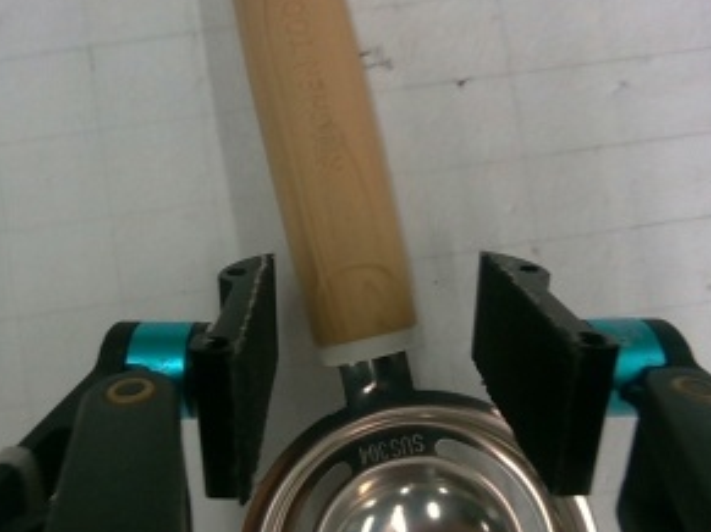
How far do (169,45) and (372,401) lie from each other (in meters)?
0.089

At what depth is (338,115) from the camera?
102mm

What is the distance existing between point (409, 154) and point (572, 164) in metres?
0.037

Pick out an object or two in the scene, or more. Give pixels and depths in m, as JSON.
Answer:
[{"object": "strainer", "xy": [343, 215], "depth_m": 0.100}]

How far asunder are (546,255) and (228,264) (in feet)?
0.232

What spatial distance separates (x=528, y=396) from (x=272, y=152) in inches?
2.53

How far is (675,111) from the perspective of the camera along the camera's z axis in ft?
0.413

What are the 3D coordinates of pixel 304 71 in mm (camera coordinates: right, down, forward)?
(-10, -37, 102)

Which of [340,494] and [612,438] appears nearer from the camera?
[340,494]

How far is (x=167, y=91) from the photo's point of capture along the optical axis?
0.381ft

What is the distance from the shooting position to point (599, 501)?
0.350ft

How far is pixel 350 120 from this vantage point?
102 mm

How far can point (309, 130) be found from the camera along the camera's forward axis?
0.101 m

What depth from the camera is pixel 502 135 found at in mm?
122

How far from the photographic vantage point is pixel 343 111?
0.335 ft

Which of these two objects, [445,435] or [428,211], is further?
[428,211]

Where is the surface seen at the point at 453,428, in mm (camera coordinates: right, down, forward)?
(16, 26, 87)
